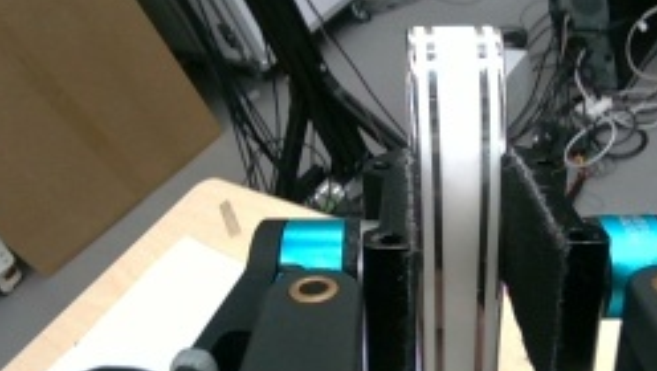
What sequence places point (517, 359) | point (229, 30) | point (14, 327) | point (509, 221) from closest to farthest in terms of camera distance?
point (509, 221), point (517, 359), point (14, 327), point (229, 30)

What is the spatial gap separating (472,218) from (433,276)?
0.01 m

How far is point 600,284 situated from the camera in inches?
2.90

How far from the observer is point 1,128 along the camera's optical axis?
5.448 ft

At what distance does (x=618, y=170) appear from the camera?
3.861 feet

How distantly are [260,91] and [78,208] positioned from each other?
70.4 cm

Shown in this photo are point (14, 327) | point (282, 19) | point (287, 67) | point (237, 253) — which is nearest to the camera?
point (237, 253)

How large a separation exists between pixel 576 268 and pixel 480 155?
0.094 feet

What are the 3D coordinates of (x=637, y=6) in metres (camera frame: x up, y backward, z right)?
(0.434, -1.305, 0.748)

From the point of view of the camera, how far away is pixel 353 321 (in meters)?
0.07

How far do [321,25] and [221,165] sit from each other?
69.5cm

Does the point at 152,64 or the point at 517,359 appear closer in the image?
the point at 517,359

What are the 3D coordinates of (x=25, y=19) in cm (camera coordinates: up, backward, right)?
(43.8, -161.3, -79.3)

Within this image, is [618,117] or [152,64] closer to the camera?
[618,117]

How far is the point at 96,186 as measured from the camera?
6.142ft

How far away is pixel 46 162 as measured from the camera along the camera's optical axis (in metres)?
1.76

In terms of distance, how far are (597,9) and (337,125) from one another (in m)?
0.67

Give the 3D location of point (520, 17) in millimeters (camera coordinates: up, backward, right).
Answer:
(539, -1772, 616)

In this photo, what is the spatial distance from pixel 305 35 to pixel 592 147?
71.0 cm

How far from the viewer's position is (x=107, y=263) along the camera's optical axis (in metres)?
1.77

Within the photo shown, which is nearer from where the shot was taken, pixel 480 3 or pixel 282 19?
pixel 282 19

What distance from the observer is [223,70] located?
1.20m

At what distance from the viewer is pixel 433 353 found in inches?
4.14
